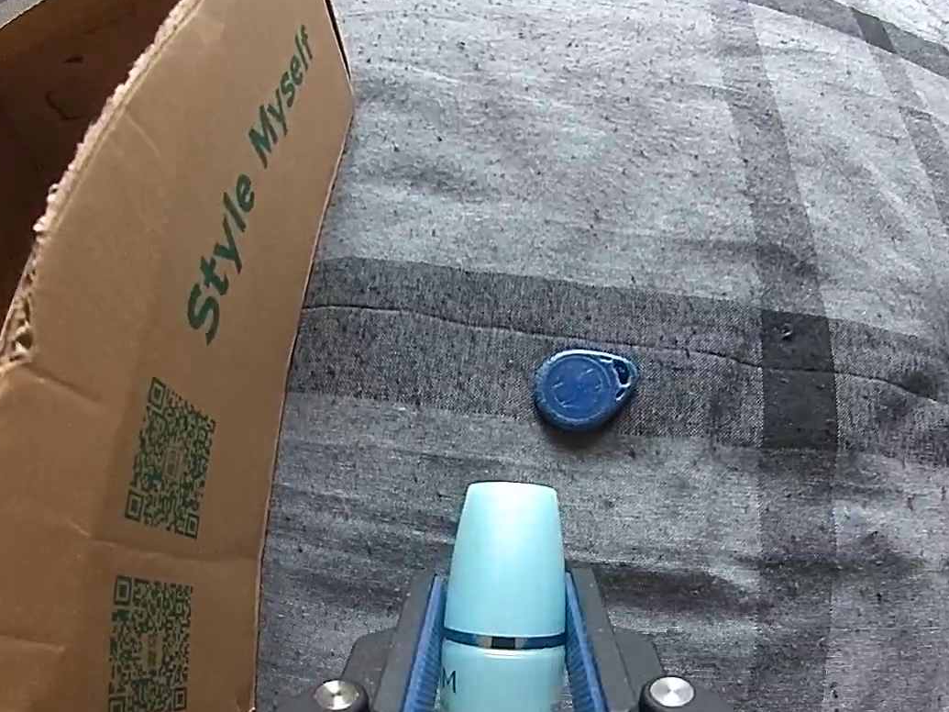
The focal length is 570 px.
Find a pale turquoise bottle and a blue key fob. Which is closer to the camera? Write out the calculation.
Pale turquoise bottle: at (505, 668), depth ≈ 9.7 cm
Blue key fob: at (585, 388), depth ≈ 17.7 cm
Compare the depths: 9.7 < 17.7
Answer: pale turquoise bottle
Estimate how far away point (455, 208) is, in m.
0.205
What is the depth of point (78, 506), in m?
0.083
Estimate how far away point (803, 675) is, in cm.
15.0
